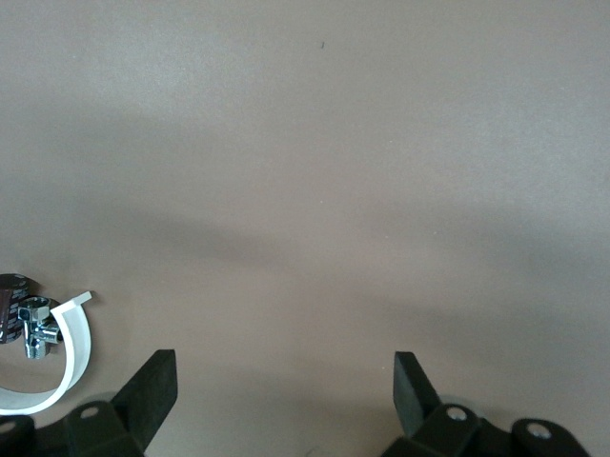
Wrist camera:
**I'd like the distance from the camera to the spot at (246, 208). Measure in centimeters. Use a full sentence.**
Seen from the camera, the spot at (246, 208) lies at a depth of 31.9 centimeters.

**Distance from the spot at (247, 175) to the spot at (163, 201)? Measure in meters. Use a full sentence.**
As the crow flies, the spot at (163, 201) to the spot at (247, 175) is 0.079 meters.

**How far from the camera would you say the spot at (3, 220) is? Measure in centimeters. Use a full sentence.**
The camera is separated from the spot at (3, 220) by 33.9 centimeters.

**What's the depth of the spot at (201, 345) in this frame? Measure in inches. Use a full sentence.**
Measured from the camera, the spot at (201, 345) is 13.9 inches away.

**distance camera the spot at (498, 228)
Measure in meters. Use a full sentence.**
The spot at (498, 228) has a depth from the camera of 0.307 meters.

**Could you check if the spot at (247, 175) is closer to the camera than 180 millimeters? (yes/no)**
No

